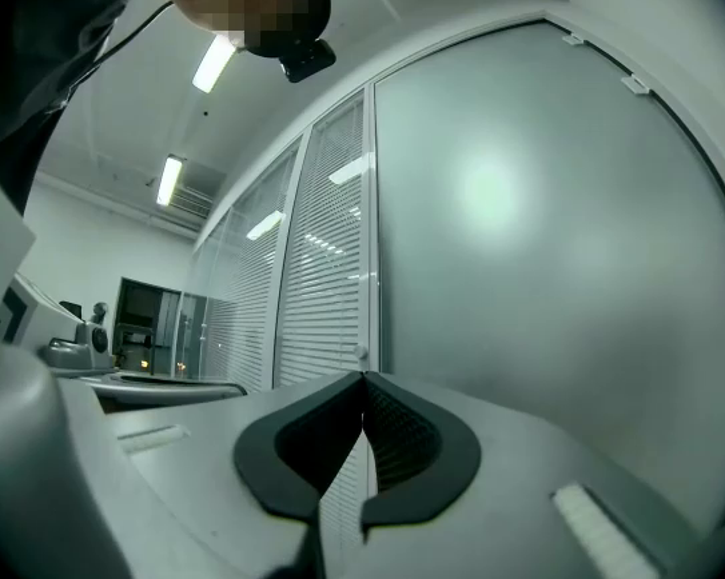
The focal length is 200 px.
Is point <257, 178> nearer to the camera than point <291, 290>, or the other way round?
[A] point <257, 178>
[B] point <291, 290>
[B] point <291, 290>
If you measured straight from point <496, 399> to point <532, 408> with a ruler, what would you get?
[A] 1.2 centimeters
[B] 6.0 centimeters
[C] 3.5 centimeters
[D] 2.1 centimeters
[B] 6.0 centimeters
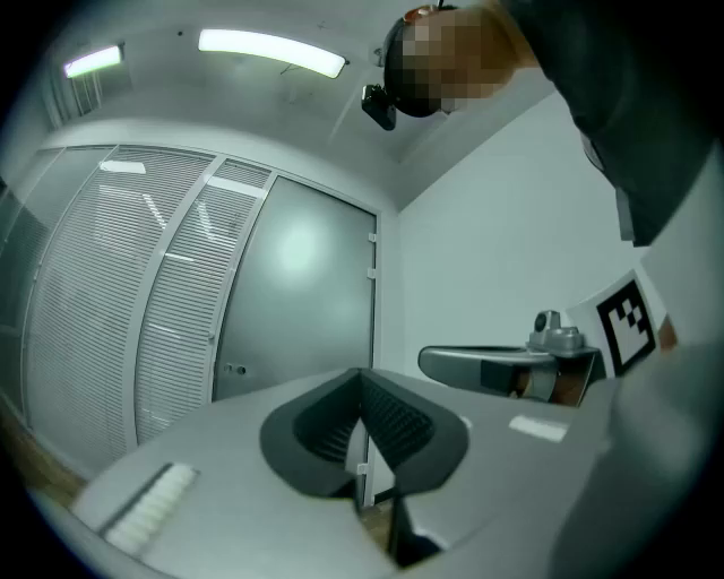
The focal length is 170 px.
Is point <406, 162> nearer to the camera than point <463, 222>, or the other way round?
[A] point <406, 162>
[B] point <463, 222>
[B] point <463, 222>
If you measured straight from point <406, 162> to point <278, 136> with a ruler, what would you get?
[A] 135.1 centimeters
[B] 189.5 centimeters
[A] 135.1 centimeters
